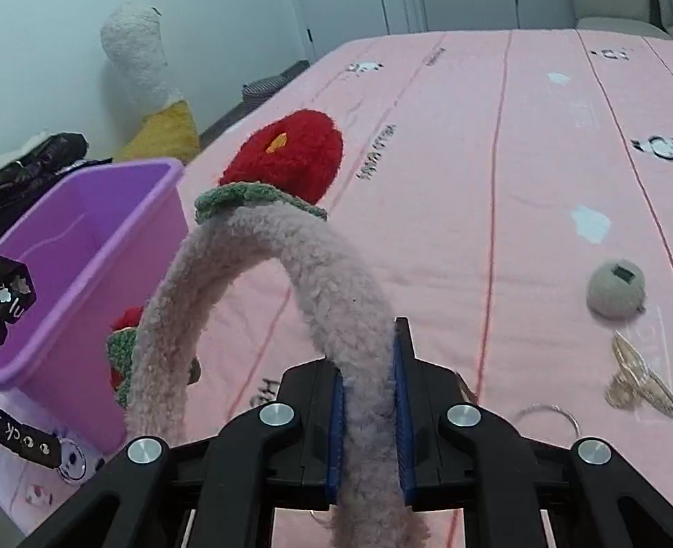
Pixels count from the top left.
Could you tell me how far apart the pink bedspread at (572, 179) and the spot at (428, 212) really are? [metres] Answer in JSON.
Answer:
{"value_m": 0.243}
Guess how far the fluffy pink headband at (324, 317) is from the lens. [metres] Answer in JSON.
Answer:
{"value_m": 0.111}
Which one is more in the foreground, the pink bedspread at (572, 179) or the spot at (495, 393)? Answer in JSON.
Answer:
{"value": "spot at (495, 393)"}
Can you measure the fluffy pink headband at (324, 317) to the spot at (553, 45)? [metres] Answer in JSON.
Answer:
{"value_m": 1.347}
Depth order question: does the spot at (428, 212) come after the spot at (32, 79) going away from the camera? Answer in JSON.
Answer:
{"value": false}
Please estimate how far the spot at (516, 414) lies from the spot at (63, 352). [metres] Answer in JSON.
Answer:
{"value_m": 0.422}
